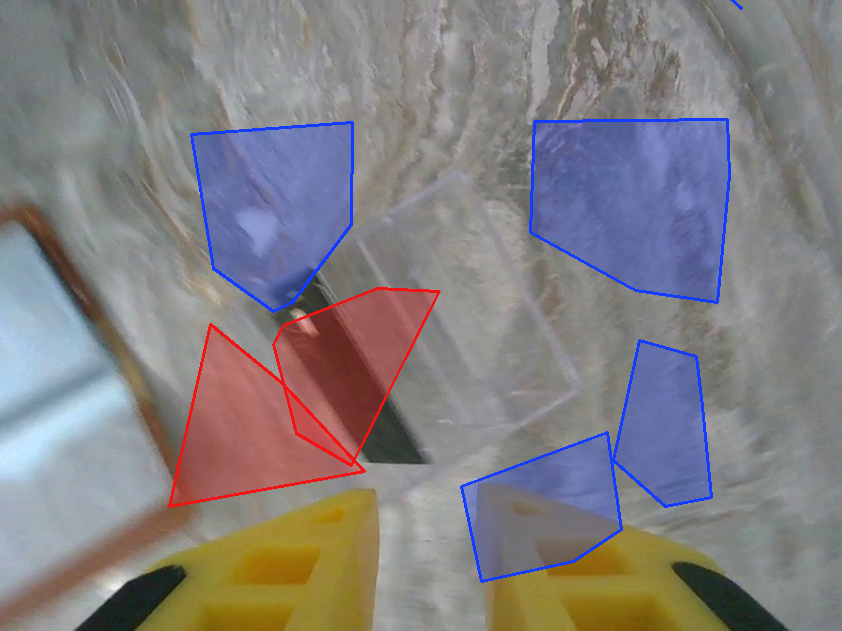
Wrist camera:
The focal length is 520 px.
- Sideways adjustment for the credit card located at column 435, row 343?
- Right 0.2 inches
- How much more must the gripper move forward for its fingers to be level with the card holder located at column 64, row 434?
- Approx. 4.0 inches
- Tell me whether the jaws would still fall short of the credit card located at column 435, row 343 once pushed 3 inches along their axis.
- Yes
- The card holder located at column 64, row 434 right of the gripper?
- No
